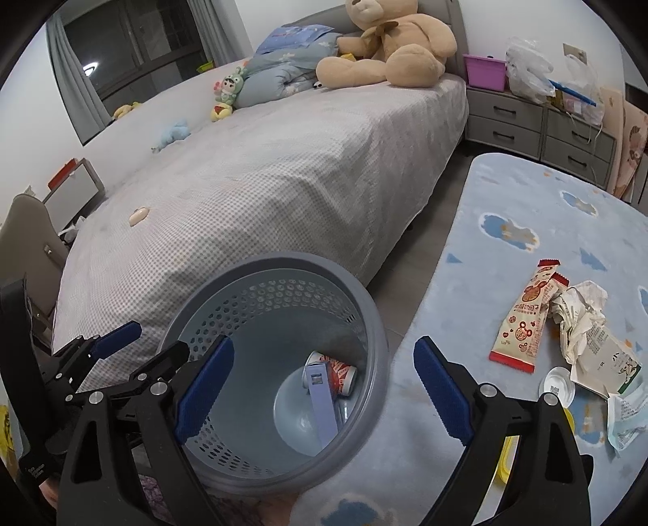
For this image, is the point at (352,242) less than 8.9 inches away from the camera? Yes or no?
No.
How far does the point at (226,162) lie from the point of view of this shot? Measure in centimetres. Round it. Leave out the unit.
45
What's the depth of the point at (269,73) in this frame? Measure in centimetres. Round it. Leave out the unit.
105
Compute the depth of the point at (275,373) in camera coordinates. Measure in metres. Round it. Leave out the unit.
0.42
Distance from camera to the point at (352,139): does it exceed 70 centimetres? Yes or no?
No.
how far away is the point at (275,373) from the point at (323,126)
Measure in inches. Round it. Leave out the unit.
20
